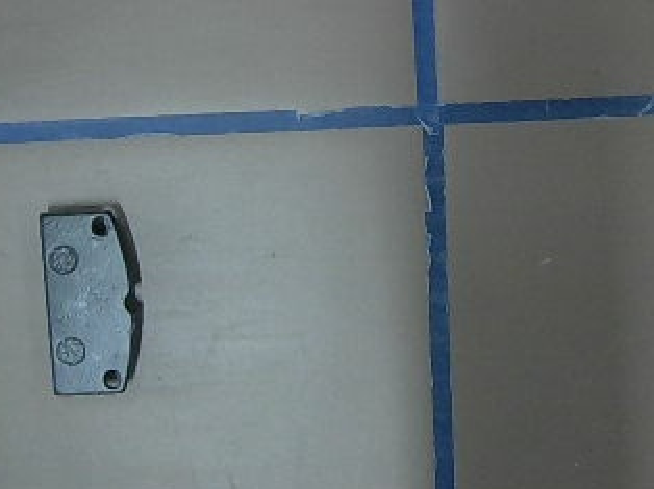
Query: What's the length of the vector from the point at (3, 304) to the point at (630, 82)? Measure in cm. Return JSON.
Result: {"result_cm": 32}
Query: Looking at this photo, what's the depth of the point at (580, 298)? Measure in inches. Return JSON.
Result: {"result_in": 18}
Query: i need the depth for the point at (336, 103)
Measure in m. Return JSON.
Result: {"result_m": 0.45}
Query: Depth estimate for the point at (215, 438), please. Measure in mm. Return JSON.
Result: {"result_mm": 492}
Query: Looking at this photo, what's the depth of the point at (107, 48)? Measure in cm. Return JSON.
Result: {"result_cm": 45}
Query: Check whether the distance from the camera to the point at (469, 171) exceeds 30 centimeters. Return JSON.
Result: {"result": true}
